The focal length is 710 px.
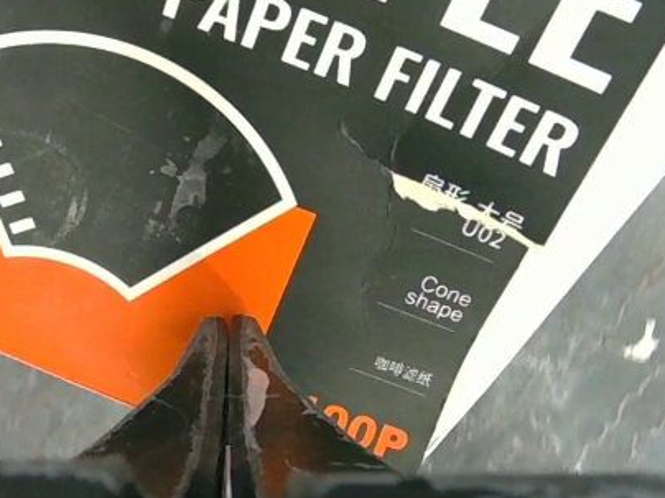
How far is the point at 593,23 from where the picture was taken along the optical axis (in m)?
0.128

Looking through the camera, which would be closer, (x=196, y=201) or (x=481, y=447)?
(x=196, y=201)

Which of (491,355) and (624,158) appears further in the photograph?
(624,158)

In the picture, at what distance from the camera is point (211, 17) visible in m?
0.128

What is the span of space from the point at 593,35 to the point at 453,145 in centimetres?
2.9

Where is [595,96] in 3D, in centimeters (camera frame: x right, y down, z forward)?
(4.6, -2.7, 13.3)

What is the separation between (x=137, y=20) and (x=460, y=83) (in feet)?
0.197

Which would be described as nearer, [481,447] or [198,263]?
[198,263]

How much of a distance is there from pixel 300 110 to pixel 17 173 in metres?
0.059

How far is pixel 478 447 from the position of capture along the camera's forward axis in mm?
203

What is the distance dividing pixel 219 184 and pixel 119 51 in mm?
32

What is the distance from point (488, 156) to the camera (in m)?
0.137

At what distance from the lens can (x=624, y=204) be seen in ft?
0.597

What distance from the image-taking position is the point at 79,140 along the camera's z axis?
13.6cm

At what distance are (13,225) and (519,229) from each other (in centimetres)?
10.2

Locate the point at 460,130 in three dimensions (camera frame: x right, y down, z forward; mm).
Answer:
(23, -22, 135)

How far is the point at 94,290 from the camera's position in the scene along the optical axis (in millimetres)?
147

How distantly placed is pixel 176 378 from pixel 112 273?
0.165 ft

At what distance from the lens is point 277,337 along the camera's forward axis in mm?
152

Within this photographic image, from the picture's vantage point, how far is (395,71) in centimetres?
13.1

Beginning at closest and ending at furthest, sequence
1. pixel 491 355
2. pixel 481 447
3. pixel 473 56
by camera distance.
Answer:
pixel 473 56
pixel 491 355
pixel 481 447

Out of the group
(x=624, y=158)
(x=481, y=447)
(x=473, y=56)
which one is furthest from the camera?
(x=481, y=447)

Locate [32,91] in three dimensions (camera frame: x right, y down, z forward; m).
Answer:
(-0.059, -0.031, 0.132)
